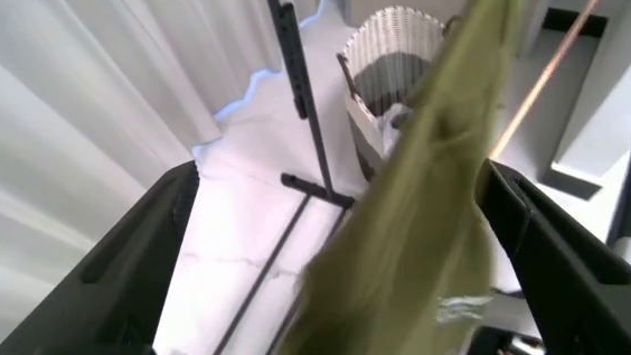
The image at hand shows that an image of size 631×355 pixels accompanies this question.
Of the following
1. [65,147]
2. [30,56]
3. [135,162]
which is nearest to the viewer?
[30,56]

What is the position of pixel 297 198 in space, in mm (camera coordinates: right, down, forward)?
(-68, 77, 1325)

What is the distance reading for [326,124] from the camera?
1494 mm

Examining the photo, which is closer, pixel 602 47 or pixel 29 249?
pixel 29 249

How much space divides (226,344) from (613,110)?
4.067 feet

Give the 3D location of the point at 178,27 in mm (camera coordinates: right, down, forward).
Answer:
(-470, -514, 1237)

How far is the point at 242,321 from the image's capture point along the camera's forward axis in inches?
44.16

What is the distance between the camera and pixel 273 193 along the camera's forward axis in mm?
1356

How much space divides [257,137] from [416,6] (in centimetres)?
89.3

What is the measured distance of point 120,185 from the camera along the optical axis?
1260 millimetres

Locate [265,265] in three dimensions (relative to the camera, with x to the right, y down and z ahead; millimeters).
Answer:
(-166, 294, 1207)

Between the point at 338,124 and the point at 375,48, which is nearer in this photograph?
the point at 375,48

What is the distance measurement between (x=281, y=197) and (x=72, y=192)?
0.679 metres

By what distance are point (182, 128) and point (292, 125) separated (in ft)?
1.418

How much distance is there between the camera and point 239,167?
4.740 feet

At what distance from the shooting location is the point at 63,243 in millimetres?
1164

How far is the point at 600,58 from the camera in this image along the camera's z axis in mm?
1251

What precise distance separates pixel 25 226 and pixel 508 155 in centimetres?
157.1

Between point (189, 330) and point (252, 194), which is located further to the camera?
point (252, 194)

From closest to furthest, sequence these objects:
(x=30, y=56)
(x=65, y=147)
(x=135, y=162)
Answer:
(x=30, y=56)
(x=65, y=147)
(x=135, y=162)

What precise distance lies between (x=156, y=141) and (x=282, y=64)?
2.364ft

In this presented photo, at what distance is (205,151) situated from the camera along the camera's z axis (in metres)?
1.513

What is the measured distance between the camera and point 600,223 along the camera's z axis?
3.642ft
